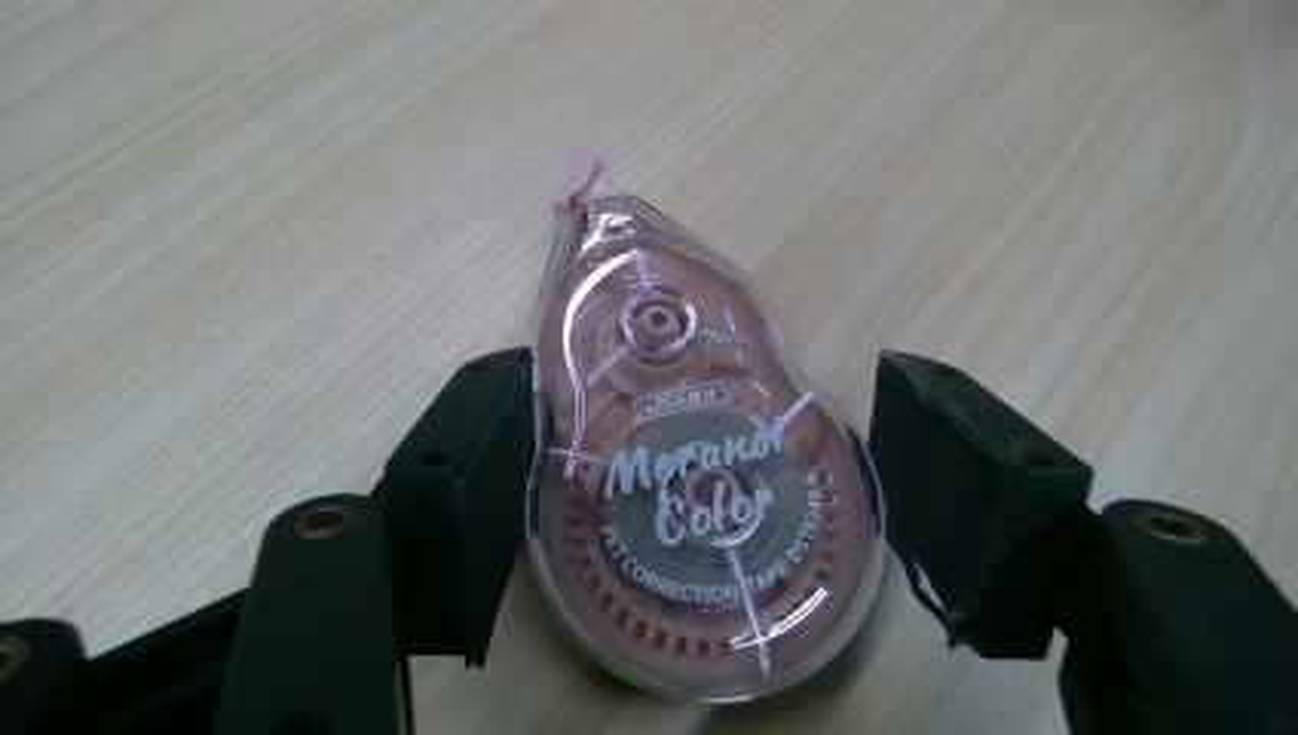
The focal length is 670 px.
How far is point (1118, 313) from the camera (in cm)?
12.7
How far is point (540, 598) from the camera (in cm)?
8.8
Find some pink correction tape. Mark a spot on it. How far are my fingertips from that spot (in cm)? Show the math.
Where the fingertips would meet: pixel (709, 405), depth: about 11.2 cm
Pink correction tape: pixel (705, 512), depth: about 8.0 cm
Forward = object depth - fingertip depth = 8.0 - 11.2 = -3.2 cm
Right of the fingertips: about -0.3 cm
Down from the fingertips: about 1.1 cm
Distance = sqrt(forward^2 + right^2 + down^2) = sqrt((-3.2)^2 + (-0.3)^2 + 1.1^2) = 3.4 cm
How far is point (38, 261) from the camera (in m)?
0.124
